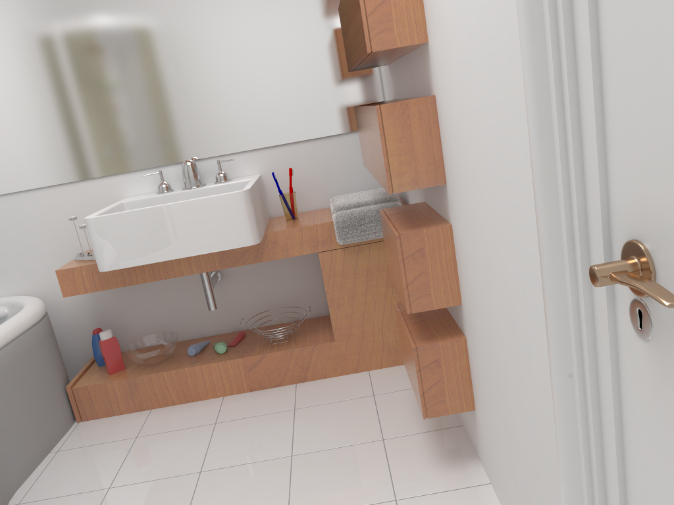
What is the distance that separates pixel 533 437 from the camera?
1211 millimetres

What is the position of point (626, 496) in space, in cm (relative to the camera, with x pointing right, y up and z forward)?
(39, -33, 79)

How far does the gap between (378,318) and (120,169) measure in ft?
4.53

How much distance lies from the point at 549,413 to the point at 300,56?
203 centimetres

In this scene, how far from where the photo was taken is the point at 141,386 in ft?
8.57

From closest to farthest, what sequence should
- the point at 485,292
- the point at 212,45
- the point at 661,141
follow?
the point at 661,141, the point at 485,292, the point at 212,45

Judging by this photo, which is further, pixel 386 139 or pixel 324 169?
pixel 324 169

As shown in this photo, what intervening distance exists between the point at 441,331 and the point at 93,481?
4.60 feet

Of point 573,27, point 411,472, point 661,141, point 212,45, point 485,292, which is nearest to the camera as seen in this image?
point 661,141

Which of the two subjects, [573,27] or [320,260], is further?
[320,260]

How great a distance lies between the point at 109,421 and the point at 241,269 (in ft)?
2.98

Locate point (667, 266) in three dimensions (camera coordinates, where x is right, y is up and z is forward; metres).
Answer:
(0.33, -0.01, 0.59)

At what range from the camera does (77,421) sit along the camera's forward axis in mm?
2640

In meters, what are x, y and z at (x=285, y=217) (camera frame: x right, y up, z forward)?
(-0.24, 0.16, 2.66)

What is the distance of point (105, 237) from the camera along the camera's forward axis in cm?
225

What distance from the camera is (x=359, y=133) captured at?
92.6 inches

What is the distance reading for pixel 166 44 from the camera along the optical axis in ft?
8.52

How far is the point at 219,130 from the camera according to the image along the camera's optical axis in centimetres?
270

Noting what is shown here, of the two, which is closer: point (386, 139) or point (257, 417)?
point (386, 139)

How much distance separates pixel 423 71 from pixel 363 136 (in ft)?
1.75

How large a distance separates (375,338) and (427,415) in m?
0.82

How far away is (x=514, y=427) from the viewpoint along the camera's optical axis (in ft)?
4.45

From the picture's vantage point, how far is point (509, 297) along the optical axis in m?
1.20
